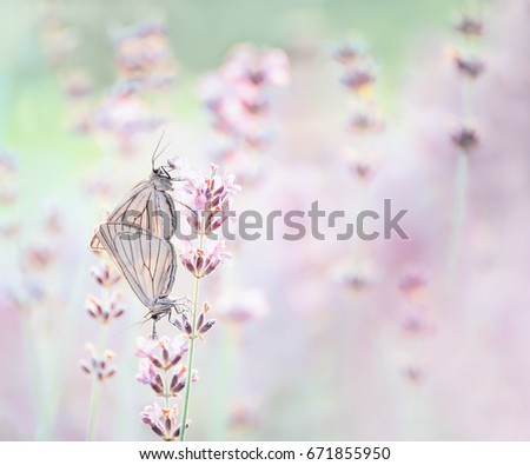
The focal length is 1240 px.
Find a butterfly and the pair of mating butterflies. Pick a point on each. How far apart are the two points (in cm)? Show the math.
Butterfly: at (143, 265), depth ≈ 30.1 cm
Pair of mating butterflies: at (145, 240), depth ≈ 30.2 cm
Difference across the image ≈ 0.6 cm
Depth difference = 30.2 - 30.1 = 0.1 cm
Straight-line distance = sqrt(difference across the image^2 + depth difference^2) = sqrt(0.6^2 + 0.1^2) = 0.6 cm
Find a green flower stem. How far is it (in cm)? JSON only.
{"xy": [95, 391], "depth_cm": 29.4}
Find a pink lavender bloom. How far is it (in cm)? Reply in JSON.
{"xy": [244, 91], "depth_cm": 38.1}
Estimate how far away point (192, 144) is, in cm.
48.3
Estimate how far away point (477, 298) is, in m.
0.417
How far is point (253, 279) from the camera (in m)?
0.446
